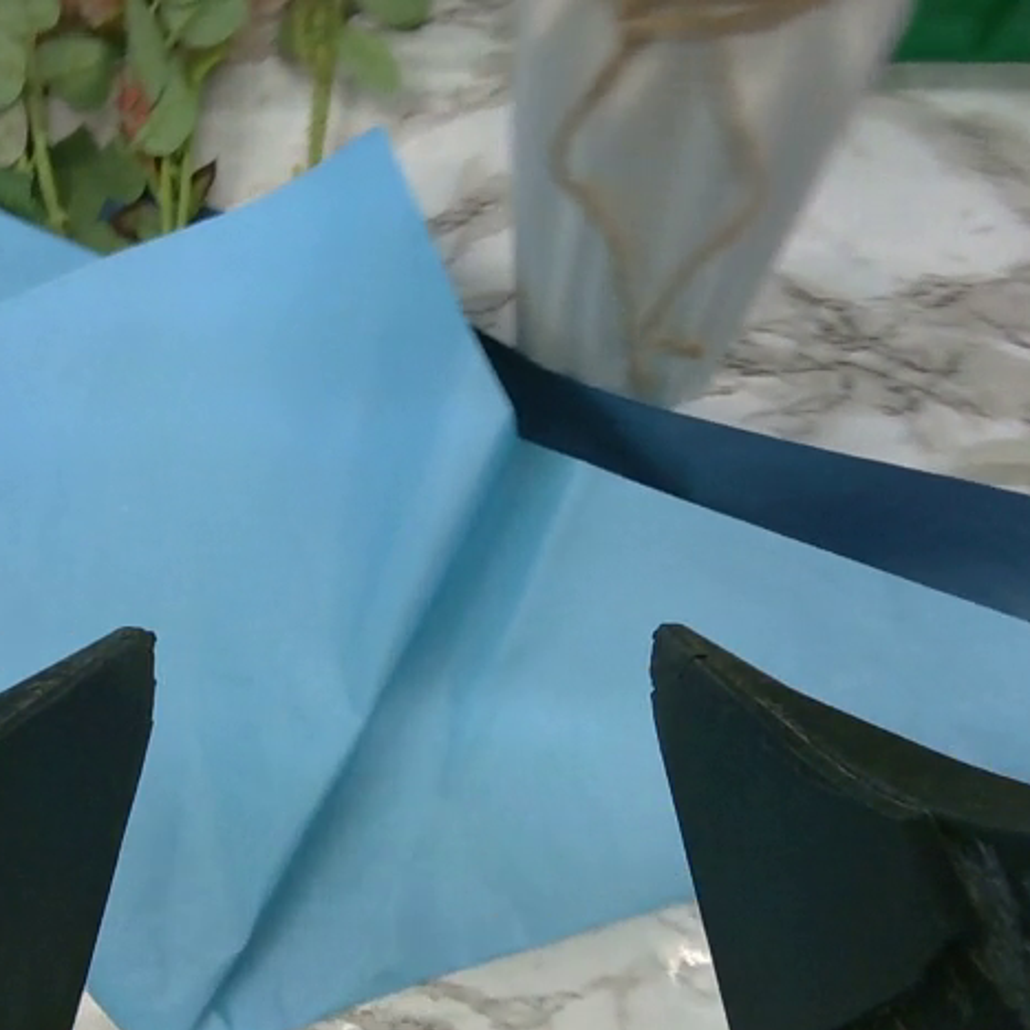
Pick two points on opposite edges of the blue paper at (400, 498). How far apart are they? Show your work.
Actual span: about 29.4 cm
Edge pixels: (297, 180), (545, 939)
Span in the image = sqrt((545 - 297)^2 + (939 - 180)^2) = 798 px
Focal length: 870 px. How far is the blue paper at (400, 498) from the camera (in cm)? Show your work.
Depth = focal length * actual span / span in the image = 870 * 29.4 / 798 = 32.1 cm
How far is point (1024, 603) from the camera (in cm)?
31.0
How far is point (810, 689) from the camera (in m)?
0.316
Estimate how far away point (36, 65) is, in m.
0.348
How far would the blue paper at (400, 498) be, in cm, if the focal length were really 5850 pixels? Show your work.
Depth = focal length * actual span / span in the image = 5850 * 29.4 / 798 = 215.5 cm
